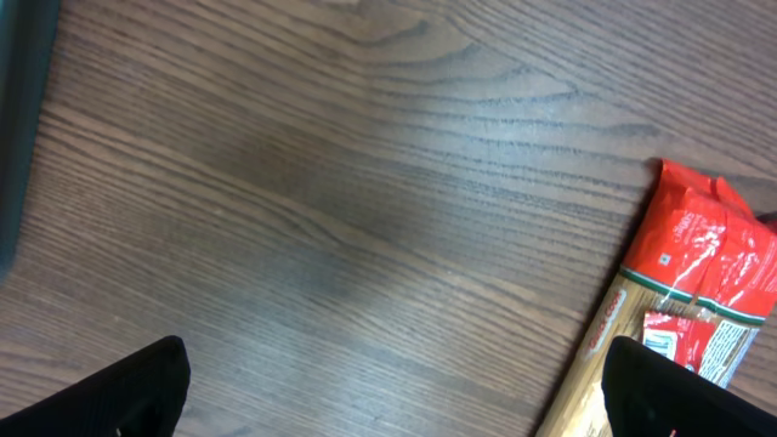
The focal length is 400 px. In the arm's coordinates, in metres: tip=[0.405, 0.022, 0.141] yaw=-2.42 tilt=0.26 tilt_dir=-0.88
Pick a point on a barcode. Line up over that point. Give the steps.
Barcode: at (659, 340)
Where the gripper would land: (386, 228)
Gap right in the picture ≈ 0.150 m
Gap up in the picture ≈ -0.053 m
Picture right, in the arm's axes = (cos(yaw), sin(yaw)) = (cos(-2.42), sin(-2.42)) = (-0.751, -0.661)
Picture up, in the arm's axes = (-sin(yaw), cos(yaw)) = (0.661, -0.751)
Move = gap right * picture right + gap up * picture up = 0.150 * (-0.751, -0.661) + (-0.053) * (0.661, -0.751) = (-0.148, -0.059) m
New position = tip + move = (0.405, 0.022) + (-0.148, -0.059) = (0.257, -0.037) m
Distance to move = sqrt((-0.148)^2 + (-0.059)^2) = 0.159 m
Lined up before moving (within 0.02 m)? 0.159 >= 0.02, so no
